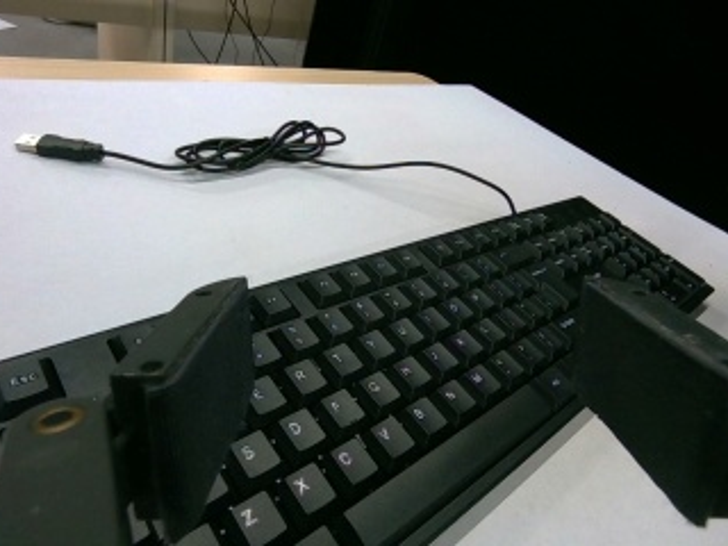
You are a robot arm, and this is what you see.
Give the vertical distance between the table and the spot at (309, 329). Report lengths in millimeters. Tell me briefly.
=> Its height is 23 millimeters.
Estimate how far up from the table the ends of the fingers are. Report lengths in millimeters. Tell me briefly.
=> The drop is 104 millimeters.
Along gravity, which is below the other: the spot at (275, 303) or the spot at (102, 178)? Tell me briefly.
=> It's the spot at (102, 178).
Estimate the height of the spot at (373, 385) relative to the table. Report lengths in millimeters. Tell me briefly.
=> It's 21 millimeters up.
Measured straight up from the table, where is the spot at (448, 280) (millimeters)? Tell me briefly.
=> Its height is 23 millimeters.
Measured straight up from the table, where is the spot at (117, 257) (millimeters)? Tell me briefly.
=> It's 0 millimeters up.
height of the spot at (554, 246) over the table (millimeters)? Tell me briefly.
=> Its height is 20 millimeters.
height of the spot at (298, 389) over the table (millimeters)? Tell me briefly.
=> It's 21 millimeters up.
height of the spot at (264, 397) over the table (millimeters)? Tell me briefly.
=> It's 21 millimeters up.
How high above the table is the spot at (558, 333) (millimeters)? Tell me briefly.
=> Its height is 20 millimeters.
